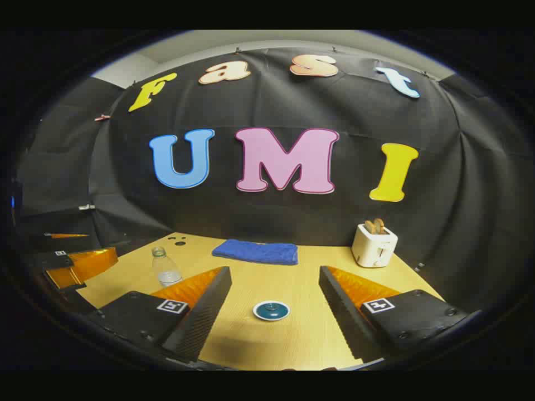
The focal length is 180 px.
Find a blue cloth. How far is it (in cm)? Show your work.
Pixel: (275, 254)
Endpoints: (215, 249), (297, 255)
Size in the image = sqrt((297 - 215)**2 + (255 - 249)**2) = 82 px
Physical size ~ 34.9 cm
Distance = focal length * physical size / size in the image = 180 * 34.9 / 82 = 76.6 cm
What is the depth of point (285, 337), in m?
0.35
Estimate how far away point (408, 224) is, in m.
0.67
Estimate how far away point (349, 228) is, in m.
0.71
